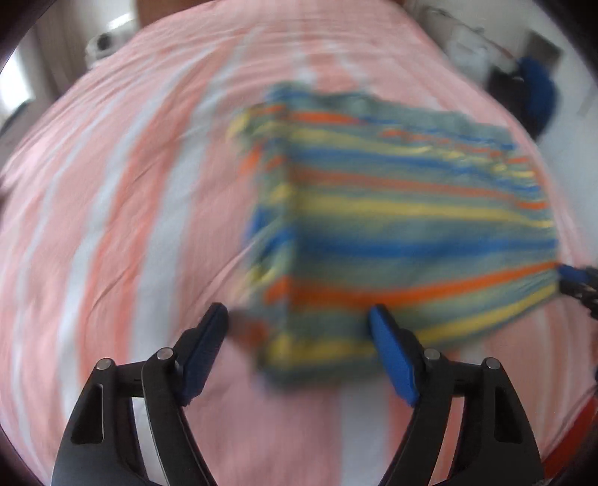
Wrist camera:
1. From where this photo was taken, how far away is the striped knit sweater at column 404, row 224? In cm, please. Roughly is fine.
About 15 centimetres.
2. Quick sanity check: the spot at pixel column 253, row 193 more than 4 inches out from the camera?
Yes.
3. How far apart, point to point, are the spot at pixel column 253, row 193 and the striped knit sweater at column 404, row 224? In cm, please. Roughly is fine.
About 11 centimetres.
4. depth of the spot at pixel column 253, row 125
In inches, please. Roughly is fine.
About 8 inches.
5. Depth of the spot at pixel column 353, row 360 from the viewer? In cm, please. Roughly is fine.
About 10 centimetres.
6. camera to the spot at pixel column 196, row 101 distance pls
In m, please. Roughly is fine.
About 0.21 metres.
